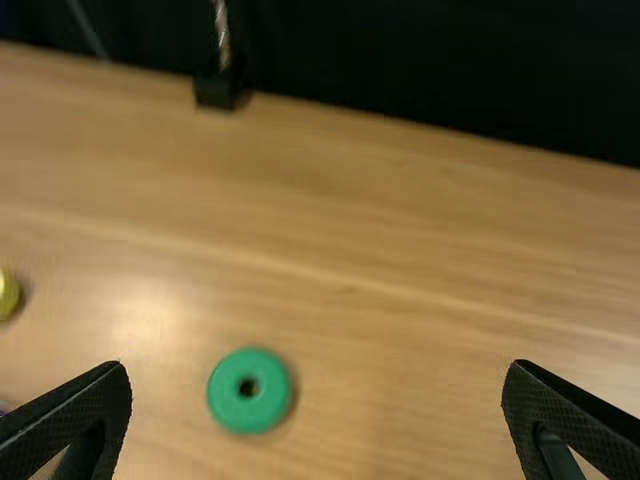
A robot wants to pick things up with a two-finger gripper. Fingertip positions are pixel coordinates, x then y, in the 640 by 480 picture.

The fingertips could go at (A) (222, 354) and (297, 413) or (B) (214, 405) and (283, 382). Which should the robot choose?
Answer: A

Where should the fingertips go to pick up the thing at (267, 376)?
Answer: [[193, 411], [302, 377]]

